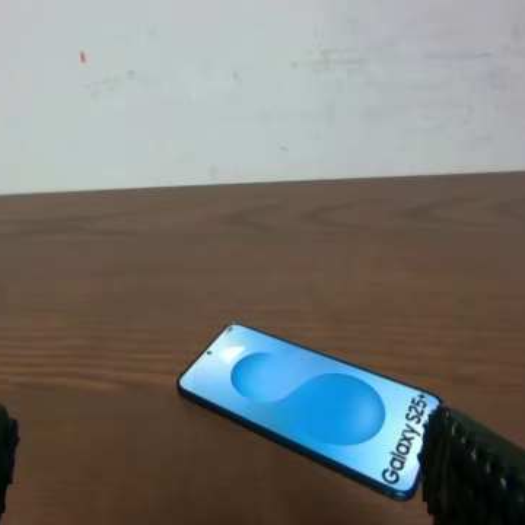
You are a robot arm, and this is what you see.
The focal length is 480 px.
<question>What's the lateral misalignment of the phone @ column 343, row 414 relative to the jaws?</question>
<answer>74 millimeters right.</answer>
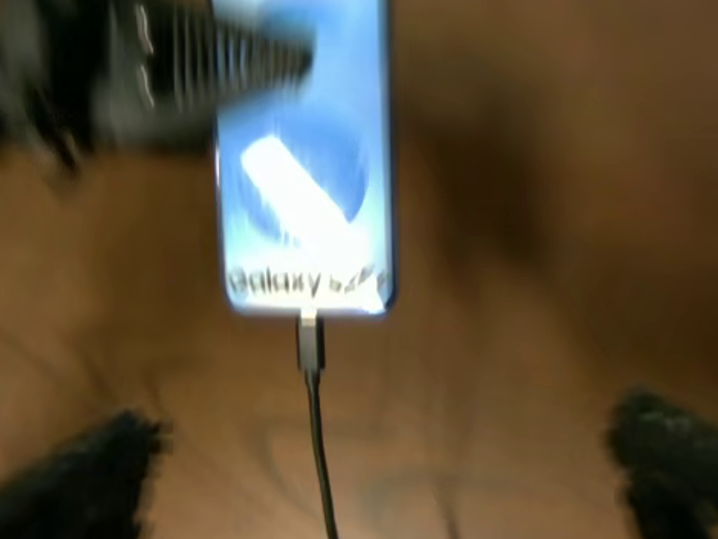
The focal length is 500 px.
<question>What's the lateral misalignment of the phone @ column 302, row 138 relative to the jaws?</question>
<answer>25 millimeters left.</answer>
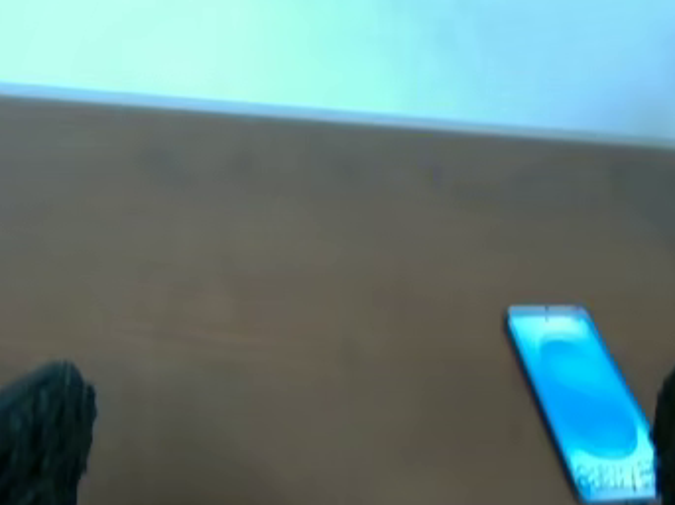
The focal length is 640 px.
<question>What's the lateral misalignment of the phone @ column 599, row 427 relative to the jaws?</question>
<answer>151 millimeters right.</answer>
